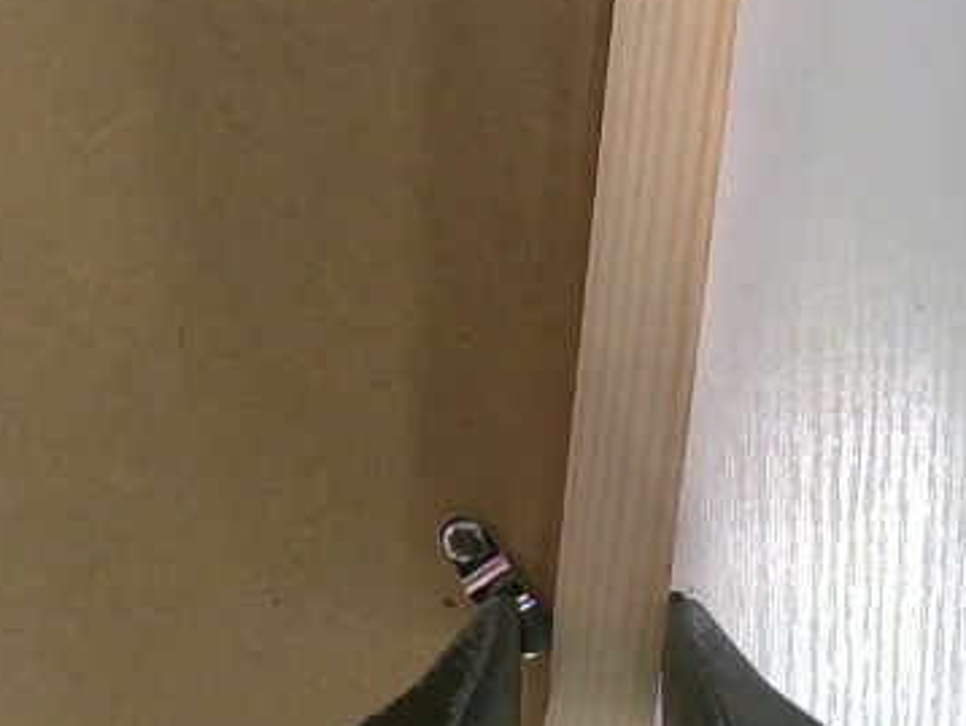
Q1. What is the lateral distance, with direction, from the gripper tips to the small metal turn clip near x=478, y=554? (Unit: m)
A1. 0.016 m to the left.

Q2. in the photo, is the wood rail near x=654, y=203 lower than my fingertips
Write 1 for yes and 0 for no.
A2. 0.

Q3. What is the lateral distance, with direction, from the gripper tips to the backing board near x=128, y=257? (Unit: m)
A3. 0.066 m to the left.

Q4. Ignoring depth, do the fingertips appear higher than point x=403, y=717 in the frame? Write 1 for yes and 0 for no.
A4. 1.

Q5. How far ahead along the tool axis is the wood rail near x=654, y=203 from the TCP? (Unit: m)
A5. Roughly 0.040 m.

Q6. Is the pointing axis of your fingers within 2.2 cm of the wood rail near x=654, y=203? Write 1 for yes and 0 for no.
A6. 0

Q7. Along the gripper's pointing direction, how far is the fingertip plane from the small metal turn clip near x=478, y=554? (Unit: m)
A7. Roughly 0.011 m.

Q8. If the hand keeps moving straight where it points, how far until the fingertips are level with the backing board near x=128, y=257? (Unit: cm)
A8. Roughly 4.1 cm.

